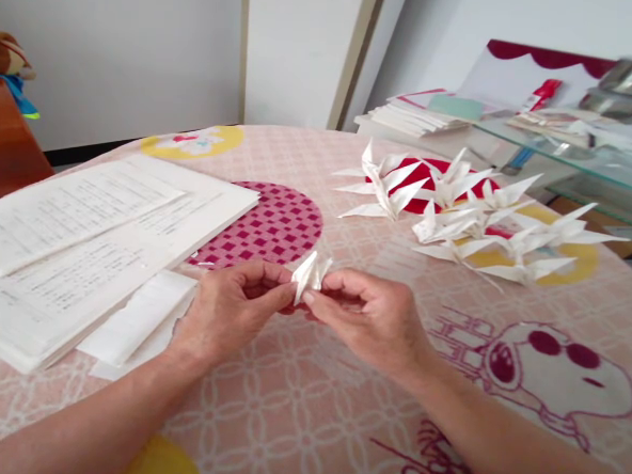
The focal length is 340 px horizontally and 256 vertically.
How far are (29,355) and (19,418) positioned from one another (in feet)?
0.201

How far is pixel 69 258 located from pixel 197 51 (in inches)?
46.15

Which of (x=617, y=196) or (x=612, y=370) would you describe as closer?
(x=612, y=370)

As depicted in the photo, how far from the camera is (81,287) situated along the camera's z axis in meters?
0.317

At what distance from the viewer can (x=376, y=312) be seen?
0.263 m

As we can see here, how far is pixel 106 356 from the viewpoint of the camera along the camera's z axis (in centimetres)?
27.4

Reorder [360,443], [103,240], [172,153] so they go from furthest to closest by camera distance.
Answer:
[172,153], [103,240], [360,443]

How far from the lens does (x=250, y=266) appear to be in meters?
0.277

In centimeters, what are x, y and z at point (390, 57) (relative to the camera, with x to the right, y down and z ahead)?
(27.4, -91.4, 135.2)

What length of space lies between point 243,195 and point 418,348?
1.165 feet

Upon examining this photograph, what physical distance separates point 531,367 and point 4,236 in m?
0.601

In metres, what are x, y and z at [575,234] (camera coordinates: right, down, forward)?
(0.324, -0.004, 0.494)

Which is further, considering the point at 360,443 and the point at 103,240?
the point at 103,240

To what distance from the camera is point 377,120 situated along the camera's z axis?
1042 millimetres

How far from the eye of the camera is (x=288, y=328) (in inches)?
13.32

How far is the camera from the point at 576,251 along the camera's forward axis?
52.4 centimetres

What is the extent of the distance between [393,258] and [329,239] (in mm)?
86

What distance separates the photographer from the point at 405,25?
128.2 centimetres

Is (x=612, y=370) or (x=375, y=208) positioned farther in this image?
(x=375, y=208)

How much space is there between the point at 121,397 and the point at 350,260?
0.300 m

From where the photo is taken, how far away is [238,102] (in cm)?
136.8

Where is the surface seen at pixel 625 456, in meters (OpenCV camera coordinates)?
(0.238, 0.228, 0.313)

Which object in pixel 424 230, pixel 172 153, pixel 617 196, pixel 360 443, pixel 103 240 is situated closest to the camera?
pixel 360 443
